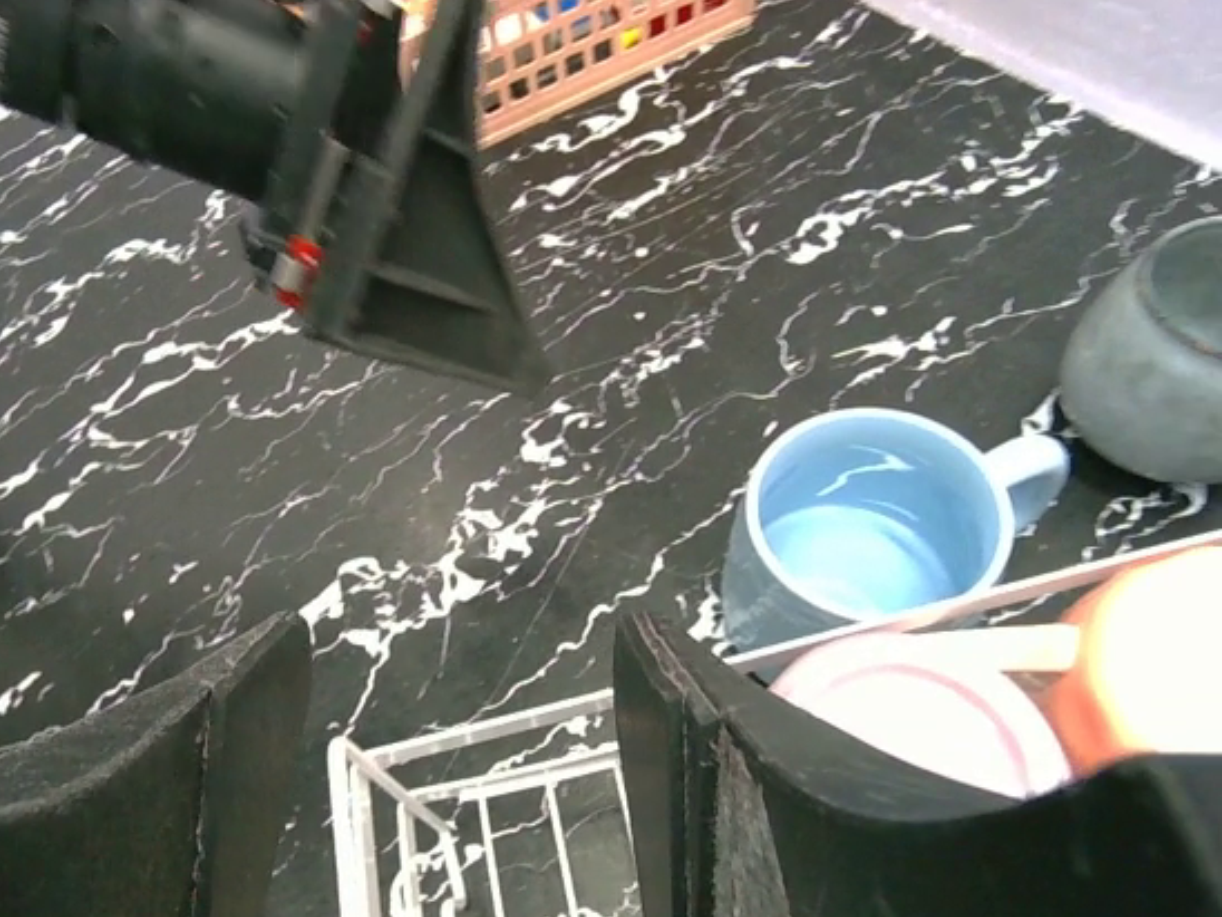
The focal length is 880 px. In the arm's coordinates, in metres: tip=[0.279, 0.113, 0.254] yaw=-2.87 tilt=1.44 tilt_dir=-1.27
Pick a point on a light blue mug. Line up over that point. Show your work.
Light blue mug: at (873, 514)
Spot straight below the gripper: (586, 878)
Gap right in the picture: about 0.139 m
Gap up in the picture: about 0.144 m
Picture right, in the arm's axes = (cos(yaw), sin(yaw)) = (cos(-2.87), sin(-2.87)) = (-0.963, -0.268)
Picture up, in the arm's axes = (-sin(yaw), cos(yaw)) = (0.268, -0.963)
Move = gap right * picture right + gap up * picture up = 0.139 * (-0.963, -0.268) + 0.144 * (0.268, -0.963) = (-0.095, -0.176) m
Goal = tip + move = (0.279, 0.113) + (-0.095, -0.176) = (0.184, -0.063) m
Distance to move = sqrt((-0.095)^2 + (-0.176)^2) = 0.200 m
Already lined up (within 0.02 m)? 0.200 >= 0.02, so no
